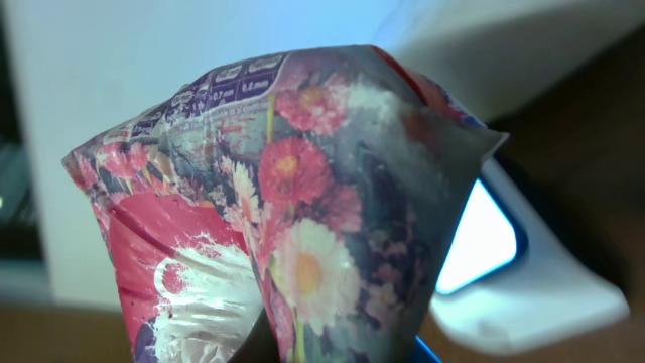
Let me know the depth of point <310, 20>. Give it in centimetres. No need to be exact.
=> Approximately 22 centimetres.
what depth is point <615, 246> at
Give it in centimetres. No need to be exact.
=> Approximately 19 centimetres.
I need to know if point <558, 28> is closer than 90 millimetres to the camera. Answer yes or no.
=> No.
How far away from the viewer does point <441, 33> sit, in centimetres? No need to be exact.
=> Approximately 22 centimetres.
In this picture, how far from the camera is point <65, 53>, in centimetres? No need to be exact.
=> Approximately 24 centimetres.
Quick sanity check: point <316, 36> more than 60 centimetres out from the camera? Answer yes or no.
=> No.
